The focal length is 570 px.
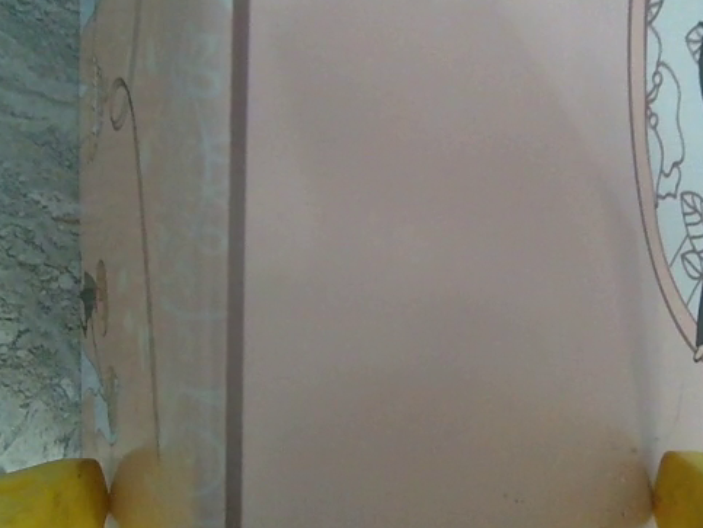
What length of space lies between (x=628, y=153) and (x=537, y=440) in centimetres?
4.5

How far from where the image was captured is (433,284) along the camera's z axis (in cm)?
7.1

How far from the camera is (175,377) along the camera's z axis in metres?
0.063

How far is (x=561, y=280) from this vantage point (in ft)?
0.266

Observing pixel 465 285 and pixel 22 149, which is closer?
pixel 465 285

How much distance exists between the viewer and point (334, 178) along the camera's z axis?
0.064 metres

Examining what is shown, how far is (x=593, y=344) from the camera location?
0.085m

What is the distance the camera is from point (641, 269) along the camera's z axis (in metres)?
0.090

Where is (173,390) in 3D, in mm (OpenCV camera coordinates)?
(-20, 14, 64)

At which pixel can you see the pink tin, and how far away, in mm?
(447, 213), 72 mm

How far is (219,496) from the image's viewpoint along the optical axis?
0.200ft

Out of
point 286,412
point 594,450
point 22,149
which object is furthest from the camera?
point 22,149

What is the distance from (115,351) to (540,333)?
6.3 centimetres

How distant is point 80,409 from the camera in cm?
11.8

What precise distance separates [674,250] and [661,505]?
0.041 meters

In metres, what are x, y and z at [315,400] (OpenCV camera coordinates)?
(-0.004, 0.015, 0.064)

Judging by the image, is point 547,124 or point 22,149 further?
point 22,149

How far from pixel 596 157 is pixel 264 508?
2.59 inches
